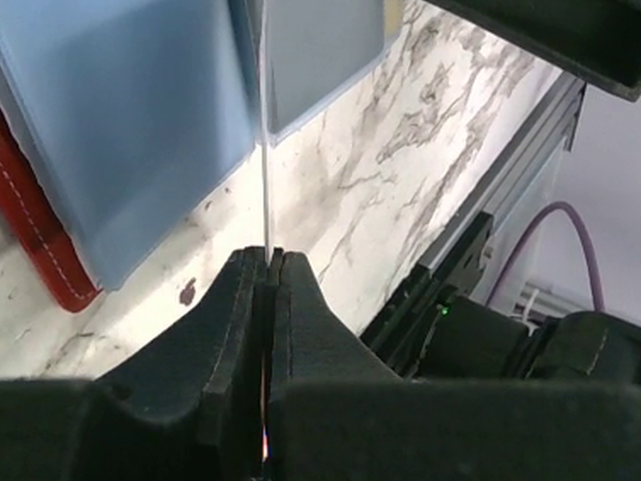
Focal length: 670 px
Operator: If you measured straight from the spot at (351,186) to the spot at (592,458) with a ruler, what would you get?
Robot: approximately 25.6cm
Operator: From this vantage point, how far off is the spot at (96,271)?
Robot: approximately 15.9cm
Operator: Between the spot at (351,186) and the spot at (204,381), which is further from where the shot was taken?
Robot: the spot at (351,186)
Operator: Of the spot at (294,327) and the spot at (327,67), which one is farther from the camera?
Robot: the spot at (327,67)
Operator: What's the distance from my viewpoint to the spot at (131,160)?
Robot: approximately 15.2cm
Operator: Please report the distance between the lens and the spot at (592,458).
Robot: approximately 3.2cm
